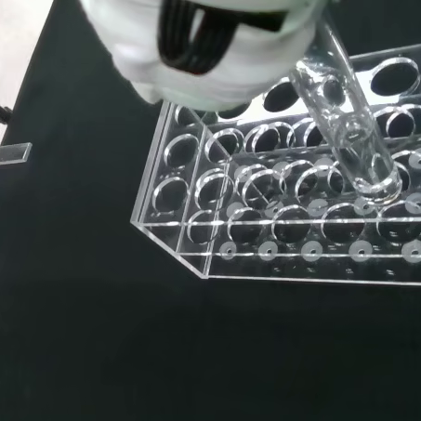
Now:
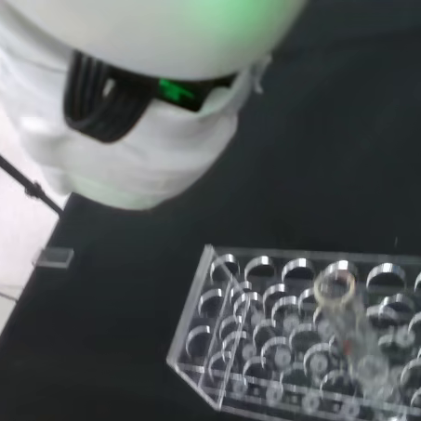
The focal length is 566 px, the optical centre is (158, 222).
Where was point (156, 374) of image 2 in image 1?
[133, 254]
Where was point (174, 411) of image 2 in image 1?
[156, 289]
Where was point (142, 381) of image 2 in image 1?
[118, 264]
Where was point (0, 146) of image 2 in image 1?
out of view
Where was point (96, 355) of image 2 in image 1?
[65, 246]
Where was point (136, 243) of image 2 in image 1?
[97, 119]
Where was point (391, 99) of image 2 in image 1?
out of view
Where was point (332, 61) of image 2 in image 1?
out of view
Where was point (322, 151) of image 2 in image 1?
out of view
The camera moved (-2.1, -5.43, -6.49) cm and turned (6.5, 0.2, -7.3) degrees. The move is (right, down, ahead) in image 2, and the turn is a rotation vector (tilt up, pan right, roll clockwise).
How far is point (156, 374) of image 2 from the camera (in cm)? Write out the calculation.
Match in image 1: (133, 254)
Lens distortion: small
With the camera's turn undone = (133, 254) rotated by (-6.5, -0.2, 7.3) degrees = (123, 315)
Disparity in y = 315 - 374 = -59 px
Pixels from centre = 315 - 222 = 93 px
Depth = (focal length · move down - pixels from centre · move ahead) / disparity = (566 · (-5.43) - 93 · (-6.49)) / (-59) = (-3073.38 - (-603.57)) / (-59) = -2469.81 / (-59) = 41.9 cm
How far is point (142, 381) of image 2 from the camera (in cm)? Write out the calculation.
Match in image 1: (118, 264)
Lens distortion: small
With the camera's turn undone = (118, 264) rotated by (-6.5, -0.2, 7.3) degrees = (106, 324)
Disparity in y = 324 - 381 = -57 px
Pixels from centre = 324 - 222 = 102 px
Depth = (focal length · move down - pixels from centre · move ahead) / disparity = (566 · (-5.43) - 102 · (-6.49)) / (-57) = (-3073.38 - (-661.98)) / (-57) = -2411.4 / (-57) = 42.3 cm
